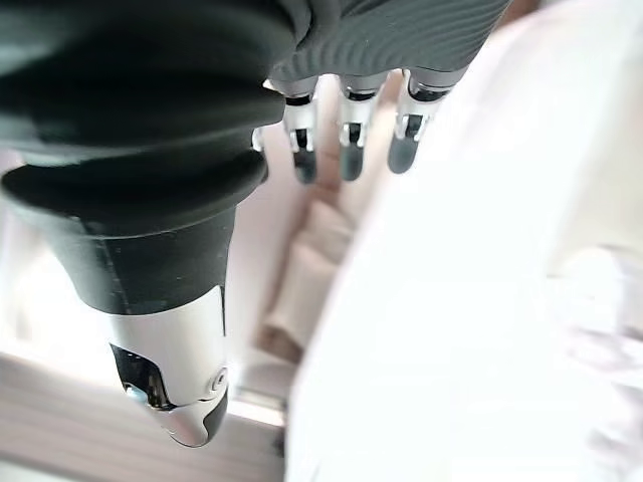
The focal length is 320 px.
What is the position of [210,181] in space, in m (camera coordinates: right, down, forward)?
(-0.021, -0.016, 0.066)

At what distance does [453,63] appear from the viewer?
0.289 feet

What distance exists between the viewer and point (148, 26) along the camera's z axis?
0.149 feet

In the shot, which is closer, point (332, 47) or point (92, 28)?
point (92, 28)

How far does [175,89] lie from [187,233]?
0.03 metres

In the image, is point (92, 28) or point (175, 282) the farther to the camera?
point (175, 282)

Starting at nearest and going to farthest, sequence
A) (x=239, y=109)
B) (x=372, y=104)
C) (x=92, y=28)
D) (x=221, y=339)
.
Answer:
1. (x=92, y=28)
2. (x=239, y=109)
3. (x=221, y=339)
4. (x=372, y=104)

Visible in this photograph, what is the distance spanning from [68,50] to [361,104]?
11.6 cm

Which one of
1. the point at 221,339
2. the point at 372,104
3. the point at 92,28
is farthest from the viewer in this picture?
the point at 372,104

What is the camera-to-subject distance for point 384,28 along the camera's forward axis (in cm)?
7.9

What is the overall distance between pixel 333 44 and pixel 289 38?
0.02 m

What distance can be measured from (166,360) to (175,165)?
0.06m

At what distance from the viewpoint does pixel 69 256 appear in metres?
0.06

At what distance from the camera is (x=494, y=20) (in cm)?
8.0

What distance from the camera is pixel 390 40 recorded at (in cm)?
8.2

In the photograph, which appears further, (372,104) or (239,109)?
(372,104)

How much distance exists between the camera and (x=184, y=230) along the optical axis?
69 mm

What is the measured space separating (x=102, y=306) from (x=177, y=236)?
22 mm

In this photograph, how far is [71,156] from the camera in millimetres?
51

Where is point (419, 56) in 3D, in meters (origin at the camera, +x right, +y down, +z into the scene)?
(0.031, -0.055, 0.087)

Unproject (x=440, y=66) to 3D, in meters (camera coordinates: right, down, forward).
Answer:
(0.037, -0.053, 0.088)

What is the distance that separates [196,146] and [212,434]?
0.355ft

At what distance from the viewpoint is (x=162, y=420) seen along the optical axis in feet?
0.34
